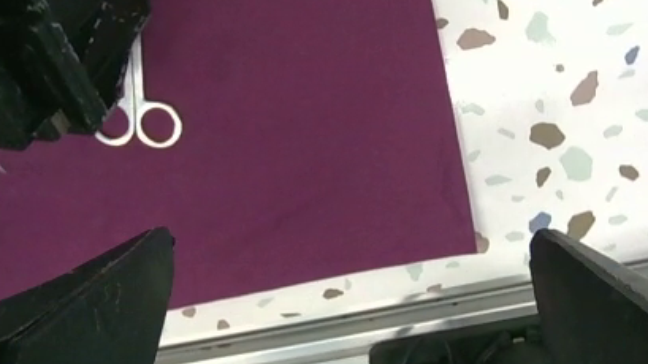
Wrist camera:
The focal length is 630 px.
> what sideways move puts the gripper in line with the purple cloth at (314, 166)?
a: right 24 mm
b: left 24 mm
b
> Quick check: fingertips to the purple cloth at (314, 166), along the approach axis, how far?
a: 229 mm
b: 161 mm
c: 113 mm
b
